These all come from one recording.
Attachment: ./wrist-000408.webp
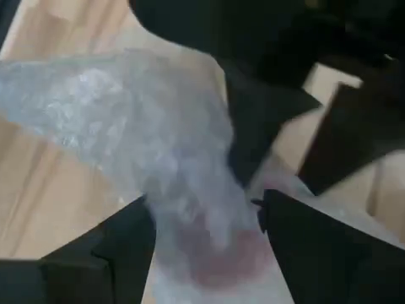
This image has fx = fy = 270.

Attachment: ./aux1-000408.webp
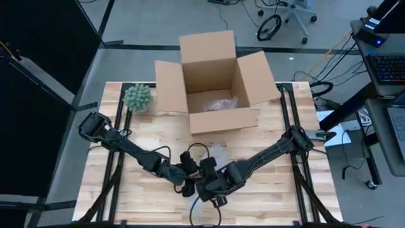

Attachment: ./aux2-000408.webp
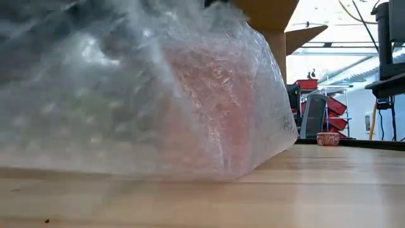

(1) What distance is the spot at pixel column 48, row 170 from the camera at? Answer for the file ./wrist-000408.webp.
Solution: Maybe 213 mm.
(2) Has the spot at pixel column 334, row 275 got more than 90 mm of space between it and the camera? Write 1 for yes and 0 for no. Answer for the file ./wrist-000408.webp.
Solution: 0
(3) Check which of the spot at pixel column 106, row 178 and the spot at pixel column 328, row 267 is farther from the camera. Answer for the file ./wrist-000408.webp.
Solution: It's the spot at pixel column 106, row 178.
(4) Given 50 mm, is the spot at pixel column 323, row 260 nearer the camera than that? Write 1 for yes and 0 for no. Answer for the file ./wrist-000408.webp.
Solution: 0
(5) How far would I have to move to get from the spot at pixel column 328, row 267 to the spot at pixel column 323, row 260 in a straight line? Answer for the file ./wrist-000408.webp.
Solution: It comes to 2 mm.
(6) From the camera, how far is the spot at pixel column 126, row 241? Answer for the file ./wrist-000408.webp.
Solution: The depth is 65 mm.
